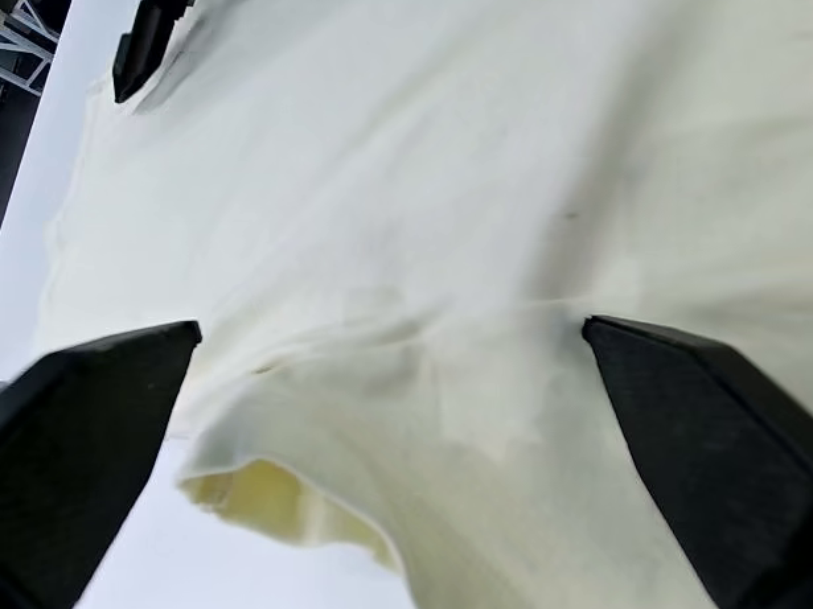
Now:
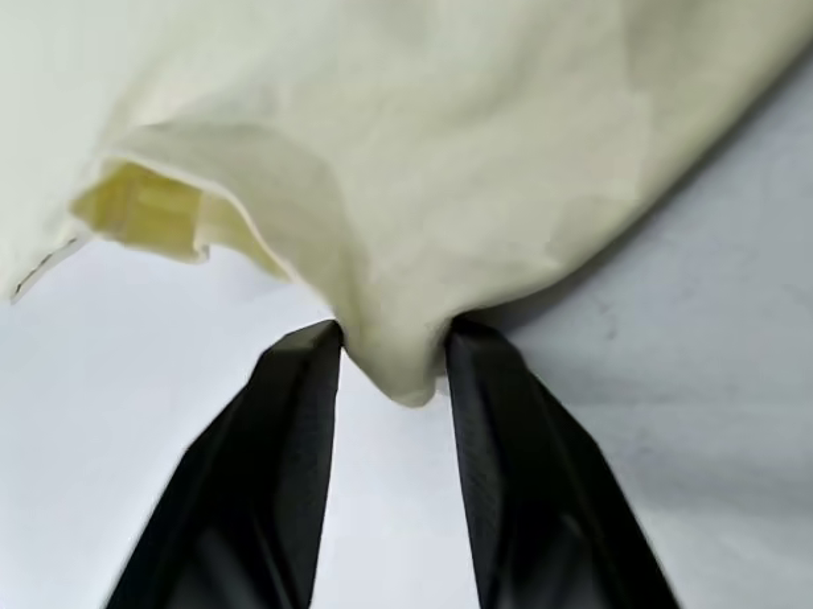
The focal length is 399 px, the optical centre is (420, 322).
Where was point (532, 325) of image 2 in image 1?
out of view
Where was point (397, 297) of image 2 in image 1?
out of view
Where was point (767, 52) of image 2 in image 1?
out of view
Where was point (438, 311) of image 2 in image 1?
out of view
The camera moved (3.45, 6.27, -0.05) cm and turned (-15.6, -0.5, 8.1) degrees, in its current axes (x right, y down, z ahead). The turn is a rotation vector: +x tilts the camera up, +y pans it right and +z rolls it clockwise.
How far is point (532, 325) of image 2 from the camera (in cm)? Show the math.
In image 1: out of view, so can't triangulate
Estimated depth ≈ 8.7 cm
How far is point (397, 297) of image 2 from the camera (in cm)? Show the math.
In image 1: out of view, so can't triangulate
Estimated depth ≈ 9.1 cm
